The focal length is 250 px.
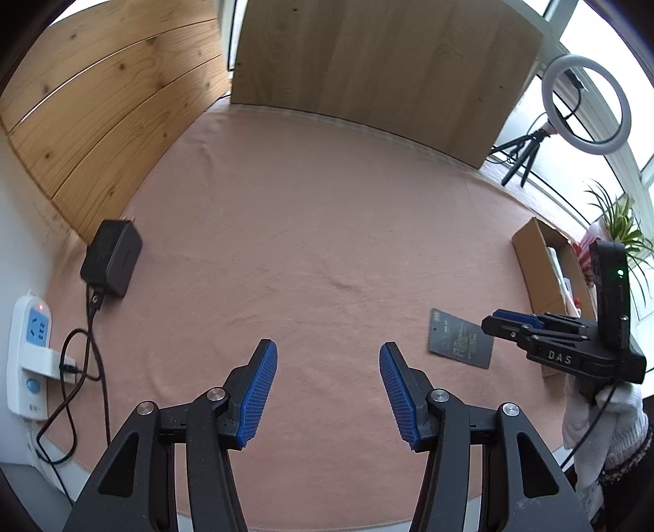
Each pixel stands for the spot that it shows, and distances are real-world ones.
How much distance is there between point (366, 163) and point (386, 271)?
0.19 metres

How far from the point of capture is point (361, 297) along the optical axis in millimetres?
240

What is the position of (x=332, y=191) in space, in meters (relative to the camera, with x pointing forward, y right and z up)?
(0.300, 0.006, 0.108)

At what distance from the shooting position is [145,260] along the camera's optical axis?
0.666ft

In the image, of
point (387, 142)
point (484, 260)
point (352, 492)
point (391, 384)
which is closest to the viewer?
point (391, 384)

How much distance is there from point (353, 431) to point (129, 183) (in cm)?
36.0

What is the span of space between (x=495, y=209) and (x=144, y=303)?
21.87 inches

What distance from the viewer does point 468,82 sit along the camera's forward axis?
1.033 feet

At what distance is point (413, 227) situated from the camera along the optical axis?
0.30 meters

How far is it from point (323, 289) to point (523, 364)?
0.938ft

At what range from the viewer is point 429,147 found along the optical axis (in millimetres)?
442

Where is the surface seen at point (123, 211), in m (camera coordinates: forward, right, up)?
(0.218, -0.243, 0.079)

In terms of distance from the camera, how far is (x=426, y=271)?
0.28 metres

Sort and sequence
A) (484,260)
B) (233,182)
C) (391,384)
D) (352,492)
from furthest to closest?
(484,260) → (233,182) → (352,492) → (391,384)

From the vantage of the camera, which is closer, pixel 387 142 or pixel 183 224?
pixel 183 224

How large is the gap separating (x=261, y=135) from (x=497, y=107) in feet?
1.54

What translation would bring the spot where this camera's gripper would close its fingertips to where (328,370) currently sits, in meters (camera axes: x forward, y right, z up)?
(0.070, 0.000, -0.042)

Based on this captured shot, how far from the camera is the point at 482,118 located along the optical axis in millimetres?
369

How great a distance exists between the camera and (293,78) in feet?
1.12

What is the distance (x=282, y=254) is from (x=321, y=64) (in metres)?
0.36

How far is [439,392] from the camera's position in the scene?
0.248 ft

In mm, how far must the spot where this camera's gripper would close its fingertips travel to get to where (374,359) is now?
100

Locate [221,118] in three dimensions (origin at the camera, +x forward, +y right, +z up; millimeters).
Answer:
(337, -182, 272)

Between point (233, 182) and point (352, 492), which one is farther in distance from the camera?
point (233, 182)

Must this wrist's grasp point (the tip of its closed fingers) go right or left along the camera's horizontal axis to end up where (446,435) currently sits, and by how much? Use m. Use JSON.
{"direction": "right", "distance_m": 0.034}

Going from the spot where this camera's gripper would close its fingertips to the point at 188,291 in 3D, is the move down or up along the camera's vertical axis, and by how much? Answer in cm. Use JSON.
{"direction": "up", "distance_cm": 2.4}

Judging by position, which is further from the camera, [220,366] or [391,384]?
[220,366]
